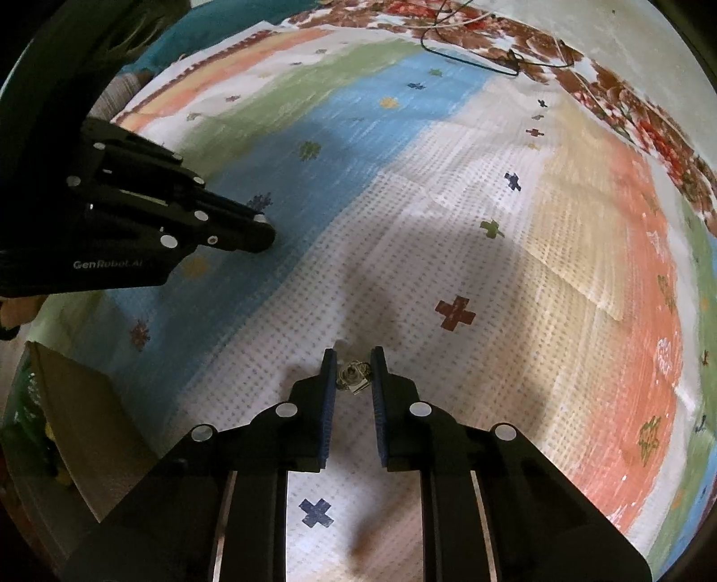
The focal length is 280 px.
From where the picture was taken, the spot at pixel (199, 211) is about 10.3 cm away.
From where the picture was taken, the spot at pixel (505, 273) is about 13.3 cm away.
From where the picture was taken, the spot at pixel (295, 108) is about 21.8 cm away.
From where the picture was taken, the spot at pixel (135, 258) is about 6.5 cm away.
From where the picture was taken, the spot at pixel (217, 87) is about 27.0 cm away.
